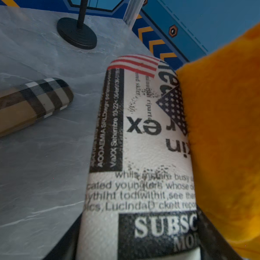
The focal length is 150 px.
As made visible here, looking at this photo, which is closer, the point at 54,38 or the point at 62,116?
the point at 62,116

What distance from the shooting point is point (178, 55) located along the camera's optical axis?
0.672 metres

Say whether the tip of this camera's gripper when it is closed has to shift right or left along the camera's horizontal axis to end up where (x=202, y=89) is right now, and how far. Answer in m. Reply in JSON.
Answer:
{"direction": "right", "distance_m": 0.038}

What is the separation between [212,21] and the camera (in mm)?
539

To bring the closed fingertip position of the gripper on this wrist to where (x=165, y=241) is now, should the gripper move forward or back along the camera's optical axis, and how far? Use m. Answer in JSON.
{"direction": "back", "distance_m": 0.035}

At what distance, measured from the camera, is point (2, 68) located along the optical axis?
312 millimetres

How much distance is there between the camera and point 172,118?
90 mm

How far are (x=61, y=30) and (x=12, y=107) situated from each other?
0.289 m

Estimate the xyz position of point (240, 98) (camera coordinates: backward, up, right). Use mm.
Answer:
(-68, 15, 56)

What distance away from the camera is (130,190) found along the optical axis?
0.066 metres

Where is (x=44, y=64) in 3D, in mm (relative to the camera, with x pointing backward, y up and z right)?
(-360, 145, -199)

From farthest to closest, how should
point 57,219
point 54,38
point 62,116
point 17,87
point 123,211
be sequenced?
point 54,38 → point 62,116 → point 17,87 → point 57,219 → point 123,211

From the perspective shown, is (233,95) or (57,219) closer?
(233,95)

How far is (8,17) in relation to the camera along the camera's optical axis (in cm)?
38.1

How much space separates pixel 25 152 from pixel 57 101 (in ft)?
0.316

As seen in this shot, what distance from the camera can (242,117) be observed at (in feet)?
0.226

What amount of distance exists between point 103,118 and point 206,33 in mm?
688

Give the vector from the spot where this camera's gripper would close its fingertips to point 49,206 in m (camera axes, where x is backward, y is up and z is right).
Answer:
(-0.143, -0.060, -0.131)

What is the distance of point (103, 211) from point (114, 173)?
0.015 metres

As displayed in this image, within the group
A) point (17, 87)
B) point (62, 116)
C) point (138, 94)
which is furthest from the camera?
point (62, 116)

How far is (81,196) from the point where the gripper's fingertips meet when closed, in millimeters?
199

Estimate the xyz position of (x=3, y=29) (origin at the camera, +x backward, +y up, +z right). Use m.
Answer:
(-0.357, 0.215, -0.285)

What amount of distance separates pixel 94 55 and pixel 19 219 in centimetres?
41.4

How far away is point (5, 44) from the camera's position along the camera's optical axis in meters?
0.340

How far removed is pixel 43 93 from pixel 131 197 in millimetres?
282

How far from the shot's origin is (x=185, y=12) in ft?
1.913
